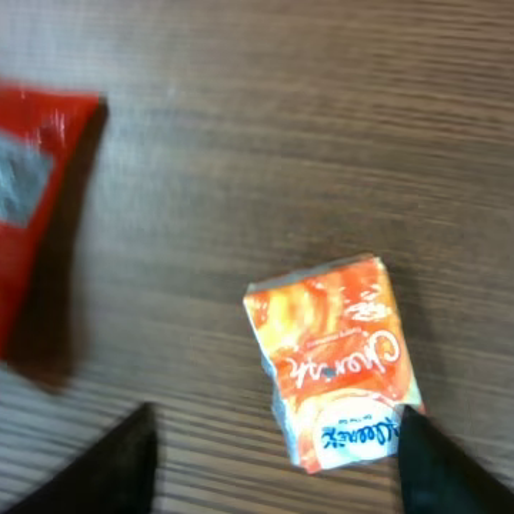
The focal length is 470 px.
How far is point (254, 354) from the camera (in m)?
0.200
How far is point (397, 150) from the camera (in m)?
0.183
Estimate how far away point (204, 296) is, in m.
0.201
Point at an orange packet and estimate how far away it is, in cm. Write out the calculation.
Location: (320, 309)
Opposite edges: (274, 382), (405, 346)
Size in the image = sqrt((405 - 274)^2 + (382 - 346)^2) = 136 px
Real size: about 4.5 cm
Depth = focal length * real size / size in the image = 470 * 4.5 / 136 = 15.6 cm
